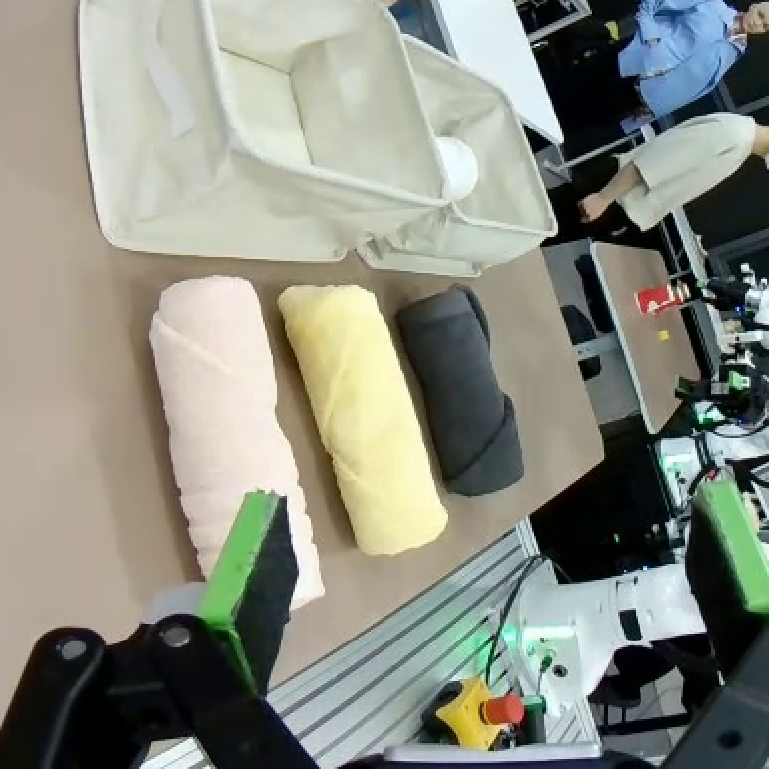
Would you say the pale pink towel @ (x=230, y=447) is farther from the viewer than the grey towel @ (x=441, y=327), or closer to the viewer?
closer
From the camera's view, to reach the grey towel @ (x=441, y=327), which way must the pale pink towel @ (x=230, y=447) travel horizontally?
right
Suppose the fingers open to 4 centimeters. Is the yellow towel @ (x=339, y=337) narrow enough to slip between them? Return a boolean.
false
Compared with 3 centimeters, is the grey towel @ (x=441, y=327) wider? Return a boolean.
true
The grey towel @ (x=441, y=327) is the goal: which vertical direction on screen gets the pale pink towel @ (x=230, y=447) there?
up
